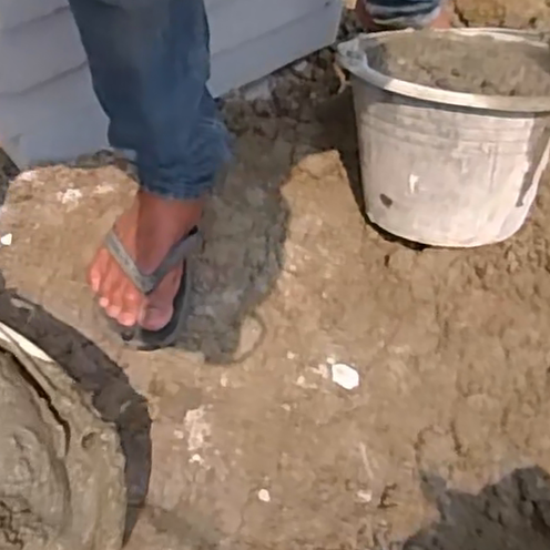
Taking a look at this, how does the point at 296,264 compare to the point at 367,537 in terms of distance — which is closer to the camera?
the point at 367,537

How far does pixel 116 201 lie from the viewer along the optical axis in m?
0.900

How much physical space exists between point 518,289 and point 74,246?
1.626ft

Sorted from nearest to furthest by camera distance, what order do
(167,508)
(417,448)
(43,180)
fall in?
(167,508)
(417,448)
(43,180)

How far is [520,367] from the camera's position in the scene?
0.775m

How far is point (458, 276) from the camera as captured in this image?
84.1 centimetres

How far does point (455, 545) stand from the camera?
675 millimetres

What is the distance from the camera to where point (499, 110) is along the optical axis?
713 mm

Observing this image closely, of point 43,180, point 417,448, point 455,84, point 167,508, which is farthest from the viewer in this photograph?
point 43,180

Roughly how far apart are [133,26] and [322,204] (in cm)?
39.5

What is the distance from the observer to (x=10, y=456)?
459 millimetres

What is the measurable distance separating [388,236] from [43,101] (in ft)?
1.506

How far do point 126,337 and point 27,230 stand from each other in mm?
239

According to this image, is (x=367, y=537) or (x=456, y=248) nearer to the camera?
(x=367, y=537)

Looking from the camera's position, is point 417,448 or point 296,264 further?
point 296,264

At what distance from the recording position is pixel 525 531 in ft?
2.238

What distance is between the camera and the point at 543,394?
755mm

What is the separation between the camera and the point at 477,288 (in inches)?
32.81

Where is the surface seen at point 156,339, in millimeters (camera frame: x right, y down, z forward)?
(-118, 65, 746)

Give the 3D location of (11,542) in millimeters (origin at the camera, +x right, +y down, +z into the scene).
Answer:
(-168, 170, 475)

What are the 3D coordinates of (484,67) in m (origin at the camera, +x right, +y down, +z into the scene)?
(0.232, -0.232, 0.840)

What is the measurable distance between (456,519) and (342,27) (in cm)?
84.2

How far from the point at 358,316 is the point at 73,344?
1.029 feet
